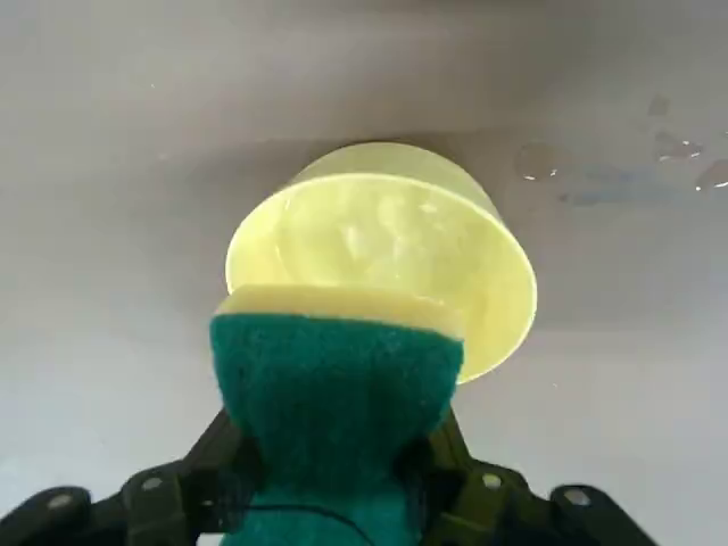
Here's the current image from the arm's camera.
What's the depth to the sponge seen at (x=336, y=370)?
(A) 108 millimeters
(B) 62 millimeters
(A)
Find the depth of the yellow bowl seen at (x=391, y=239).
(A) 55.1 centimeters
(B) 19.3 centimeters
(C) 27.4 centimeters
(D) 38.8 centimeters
(B)
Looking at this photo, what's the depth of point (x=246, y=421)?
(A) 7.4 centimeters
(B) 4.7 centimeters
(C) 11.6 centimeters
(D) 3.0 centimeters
(C)
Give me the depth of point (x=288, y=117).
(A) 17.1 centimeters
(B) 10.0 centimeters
(A)
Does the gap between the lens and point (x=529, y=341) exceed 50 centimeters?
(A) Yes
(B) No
(B)
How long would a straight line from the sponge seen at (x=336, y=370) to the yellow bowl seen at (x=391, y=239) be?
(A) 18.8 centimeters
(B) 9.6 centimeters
(B)
